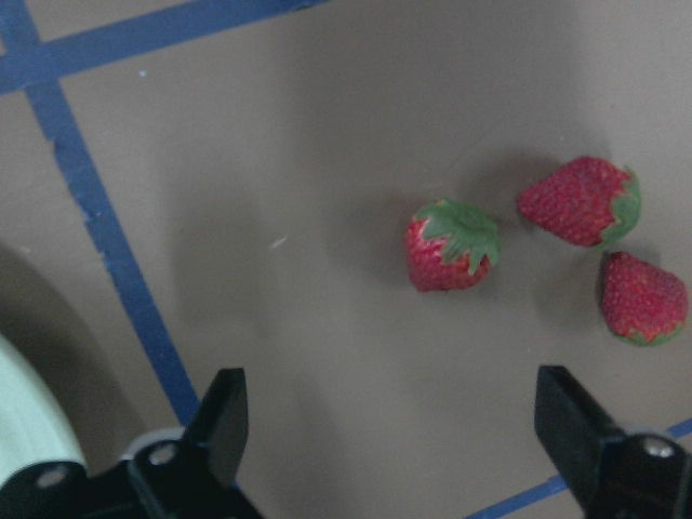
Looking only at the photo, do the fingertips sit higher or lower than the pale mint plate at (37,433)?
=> higher
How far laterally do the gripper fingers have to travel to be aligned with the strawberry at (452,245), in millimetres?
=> right by 19mm
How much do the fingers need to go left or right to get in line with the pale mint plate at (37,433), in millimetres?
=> left by 113mm
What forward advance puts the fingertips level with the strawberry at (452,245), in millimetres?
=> around 10mm
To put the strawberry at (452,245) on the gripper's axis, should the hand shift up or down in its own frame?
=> up
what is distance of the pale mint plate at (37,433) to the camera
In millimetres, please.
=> around 162mm
